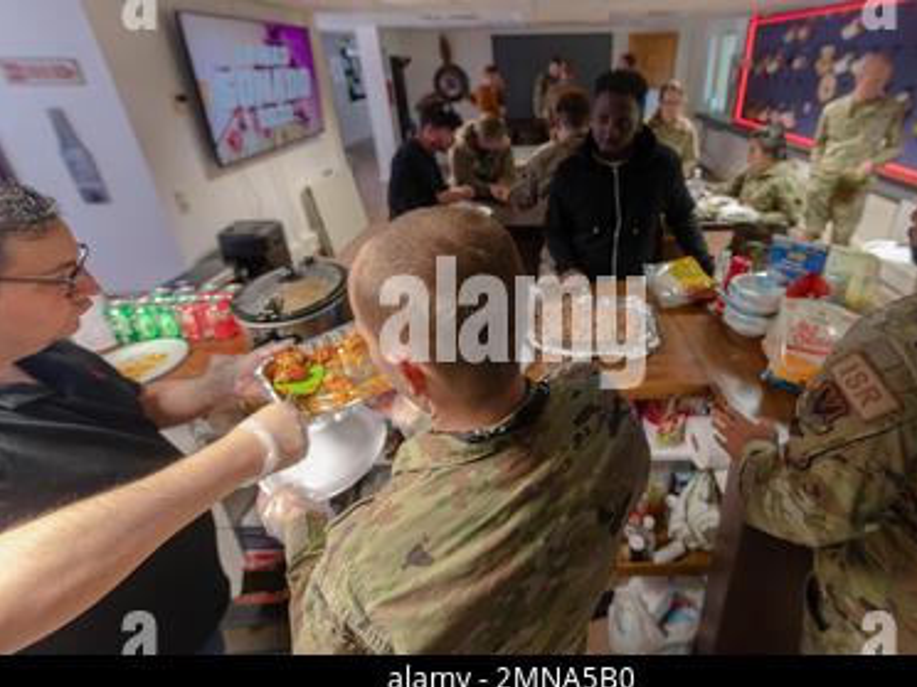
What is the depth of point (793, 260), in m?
1.364
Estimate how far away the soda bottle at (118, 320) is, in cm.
143.5
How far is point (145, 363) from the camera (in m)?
1.361
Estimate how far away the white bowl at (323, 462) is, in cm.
101.9
